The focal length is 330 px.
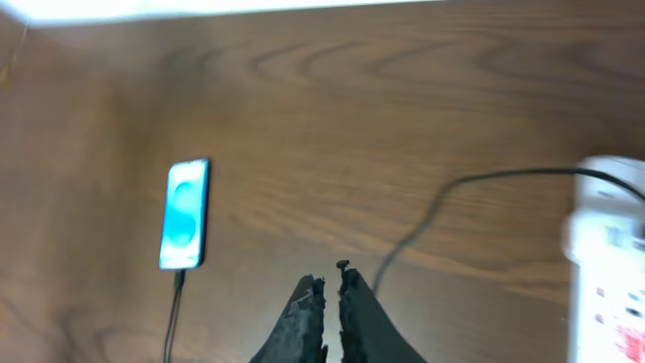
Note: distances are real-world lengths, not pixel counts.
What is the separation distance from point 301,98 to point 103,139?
0.398 m

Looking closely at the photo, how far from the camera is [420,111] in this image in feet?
1.328

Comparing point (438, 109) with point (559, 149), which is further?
point (438, 109)

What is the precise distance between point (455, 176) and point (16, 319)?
2.432 ft

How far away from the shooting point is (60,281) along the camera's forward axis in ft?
1.789

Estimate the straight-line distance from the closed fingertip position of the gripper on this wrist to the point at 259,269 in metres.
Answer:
0.349

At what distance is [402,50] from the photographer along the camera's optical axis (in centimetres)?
43.4

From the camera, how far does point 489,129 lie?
1.219 ft

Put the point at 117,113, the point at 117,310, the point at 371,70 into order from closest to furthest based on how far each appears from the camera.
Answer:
the point at 371,70 → the point at 117,310 → the point at 117,113

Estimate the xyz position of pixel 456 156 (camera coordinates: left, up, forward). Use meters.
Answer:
(-0.157, 0.026, 0.377)

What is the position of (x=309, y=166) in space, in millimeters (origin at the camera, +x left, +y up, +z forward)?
(13, 17, 438)

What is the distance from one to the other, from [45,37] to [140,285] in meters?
0.678

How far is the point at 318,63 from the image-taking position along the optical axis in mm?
476

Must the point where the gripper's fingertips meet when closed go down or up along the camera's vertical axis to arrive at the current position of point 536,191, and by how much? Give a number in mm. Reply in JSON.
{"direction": "up", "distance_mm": 23}

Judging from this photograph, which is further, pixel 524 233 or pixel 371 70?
pixel 371 70

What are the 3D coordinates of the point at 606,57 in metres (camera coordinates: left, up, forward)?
(-0.309, 0.131, 0.349)

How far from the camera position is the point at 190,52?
0.575m

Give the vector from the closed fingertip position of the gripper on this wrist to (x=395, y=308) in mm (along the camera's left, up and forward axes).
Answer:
(-84, -106, 262)

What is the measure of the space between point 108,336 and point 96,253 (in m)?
0.134

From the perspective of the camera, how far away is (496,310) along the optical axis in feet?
1.066

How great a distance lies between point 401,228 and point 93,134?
0.589 m

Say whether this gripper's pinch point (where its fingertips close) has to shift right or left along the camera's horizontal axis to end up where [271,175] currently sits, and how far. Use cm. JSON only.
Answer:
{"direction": "left", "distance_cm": 6.6}

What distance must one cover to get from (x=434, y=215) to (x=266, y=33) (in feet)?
1.257

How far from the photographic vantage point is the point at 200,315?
1.438 feet

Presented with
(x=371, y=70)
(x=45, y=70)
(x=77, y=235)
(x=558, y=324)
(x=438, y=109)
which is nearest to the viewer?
(x=558, y=324)

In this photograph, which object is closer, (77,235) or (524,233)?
(524,233)

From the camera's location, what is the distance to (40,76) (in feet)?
2.390
